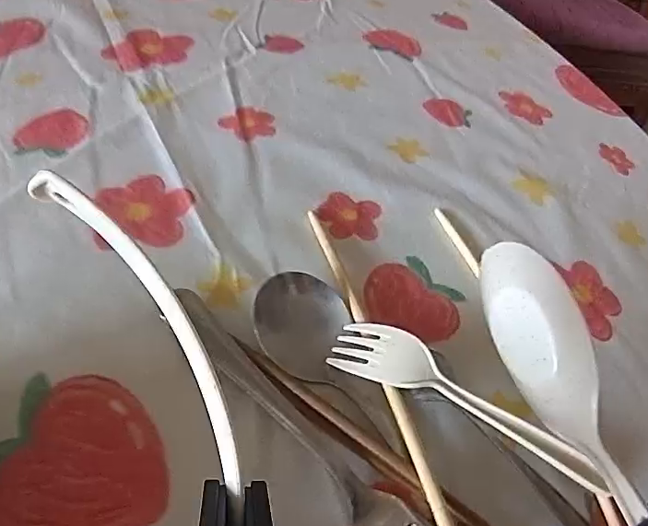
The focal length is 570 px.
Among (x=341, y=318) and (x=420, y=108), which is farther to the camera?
(x=420, y=108)

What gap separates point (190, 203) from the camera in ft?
0.967

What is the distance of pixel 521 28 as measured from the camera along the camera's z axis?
53.8 centimetres

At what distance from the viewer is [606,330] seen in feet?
0.944

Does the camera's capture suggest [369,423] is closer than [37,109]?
Yes

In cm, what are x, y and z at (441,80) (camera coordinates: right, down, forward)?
(9.4, -14.4, 42.3)

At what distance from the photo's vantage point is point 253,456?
0.212 meters

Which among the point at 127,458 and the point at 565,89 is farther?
the point at 565,89

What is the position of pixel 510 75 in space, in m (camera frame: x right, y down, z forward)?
(0.163, -0.164, 0.454)

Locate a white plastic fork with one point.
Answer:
(384, 358)

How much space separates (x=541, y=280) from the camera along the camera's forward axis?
0.155 m

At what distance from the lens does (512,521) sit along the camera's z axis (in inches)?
8.30

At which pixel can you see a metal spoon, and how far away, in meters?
(297,308), 0.245 meters

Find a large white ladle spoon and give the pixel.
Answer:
(145, 275)

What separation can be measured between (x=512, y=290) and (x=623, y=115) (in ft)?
1.333

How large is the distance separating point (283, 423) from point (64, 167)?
19.8 cm

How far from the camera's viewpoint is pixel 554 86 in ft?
1.515

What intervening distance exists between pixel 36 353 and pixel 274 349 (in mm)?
106

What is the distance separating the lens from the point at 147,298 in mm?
252

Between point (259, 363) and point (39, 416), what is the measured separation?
0.316ft
